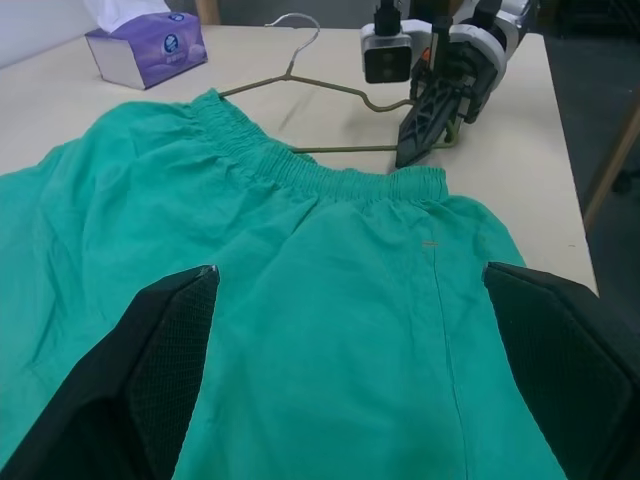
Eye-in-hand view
The spot at pixel 503,126 and the spot at pixel 289,440 differ in depth, and the closer of them is the spot at pixel 289,440.
The spot at pixel 148,250 and the spot at pixel 565,368 differ in depth, and the closer of them is the spot at pixel 565,368.
The spot at pixel 151,461 and the spot at pixel 416,107 differ in depth, and the closer of them is the spot at pixel 151,461.
From the spot at pixel 289,440 to the spot at pixel 416,107 it is 254 mm.
The scene depth at the spot at pixel 554,190 is 278 mm.
The direct distance between the spot at pixel 148,250 and the spot at pixel 151,461 works out to 199 mm.
